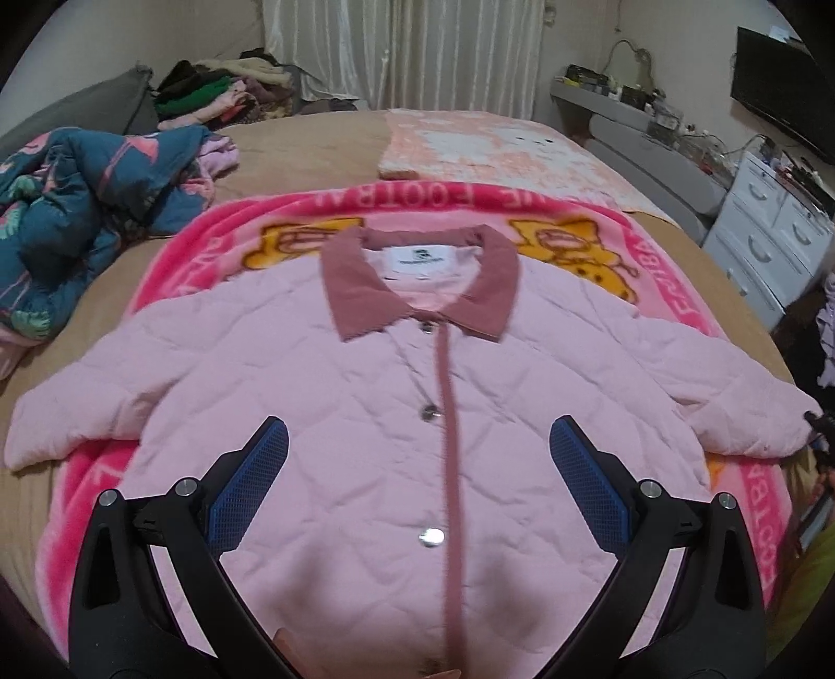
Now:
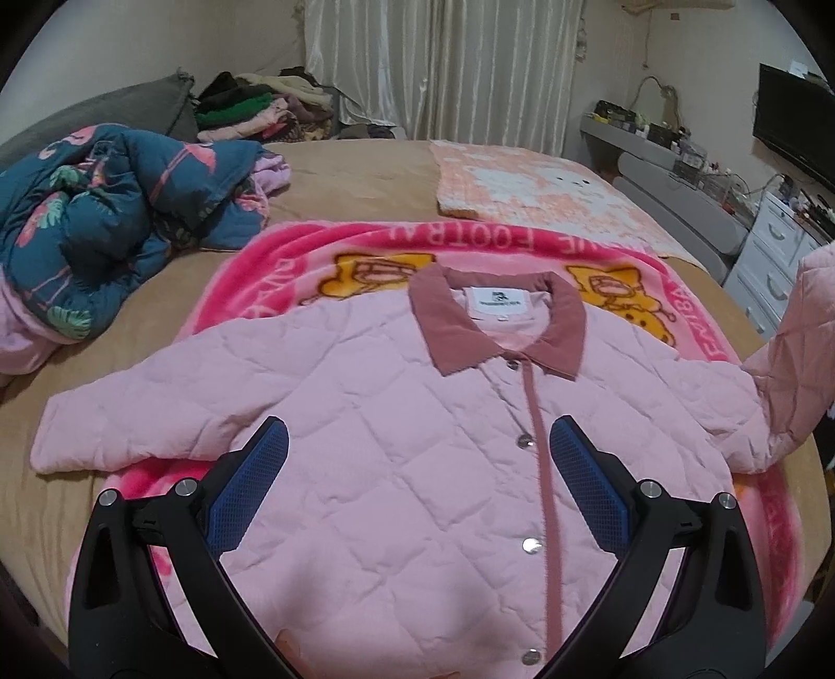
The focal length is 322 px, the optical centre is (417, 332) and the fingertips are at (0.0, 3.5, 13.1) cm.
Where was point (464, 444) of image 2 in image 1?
[358, 417]
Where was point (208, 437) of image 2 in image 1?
[125, 416]
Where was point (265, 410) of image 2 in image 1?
[171, 386]
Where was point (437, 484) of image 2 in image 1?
[324, 461]
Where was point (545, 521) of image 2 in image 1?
[447, 509]
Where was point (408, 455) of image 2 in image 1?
[296, 428]
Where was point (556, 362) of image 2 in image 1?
[478, 321]
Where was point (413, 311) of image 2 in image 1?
[321, 275]
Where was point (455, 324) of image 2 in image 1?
[363, 285]
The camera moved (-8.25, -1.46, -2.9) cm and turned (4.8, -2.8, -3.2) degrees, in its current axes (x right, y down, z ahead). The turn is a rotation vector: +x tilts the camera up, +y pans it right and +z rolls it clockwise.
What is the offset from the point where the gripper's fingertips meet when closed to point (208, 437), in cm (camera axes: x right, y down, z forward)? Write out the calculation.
Match in image 1: (125, 416)
Lens distortion: too large to triangulate
Depth by eye ≈ 24.1 cm
Right of the camera ≈ -19.3 cm
Down from the camera ≈ 9.7 cm
Offset = (right, down, depth) - fingertips = (-19.3, 9.7, 24.1) - (0.0, 3.5, 13.1) = (-19.3, 6.2, 11.0) cm
Between the fingers? no
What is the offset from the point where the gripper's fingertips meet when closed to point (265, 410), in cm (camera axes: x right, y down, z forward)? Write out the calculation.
Match in image 1: (171, 386)
Lens distortion: too large to triangulate
Depth by eye ≈ 27.6 cm
Right of the camera ≈ -14.4 cm
Down from the camera ≈ 7.4 cm
Offset = (right, down, depth) - fingertips = (-14.4, 7.4, 27.6) - (0.0, 3.5, 13.1) = (-14.4, 3.9, 14.5) cm
Between the fingers? no
